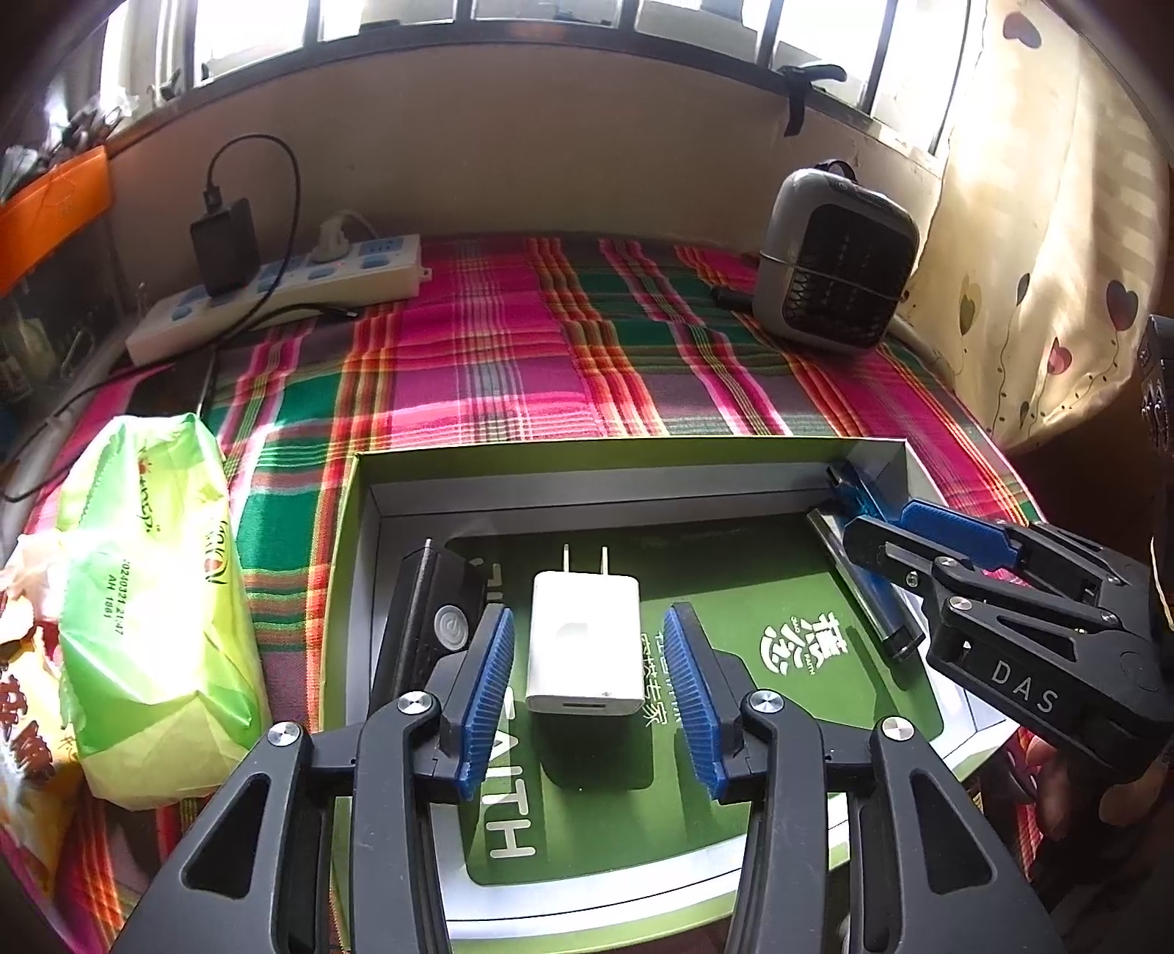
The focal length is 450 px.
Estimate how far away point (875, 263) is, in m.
0.236
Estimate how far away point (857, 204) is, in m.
0.207
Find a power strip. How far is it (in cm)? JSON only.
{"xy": [381, 269], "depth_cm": 25.2}
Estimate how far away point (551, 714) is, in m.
0.126
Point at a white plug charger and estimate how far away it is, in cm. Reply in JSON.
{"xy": [585, 617], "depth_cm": 12.7}
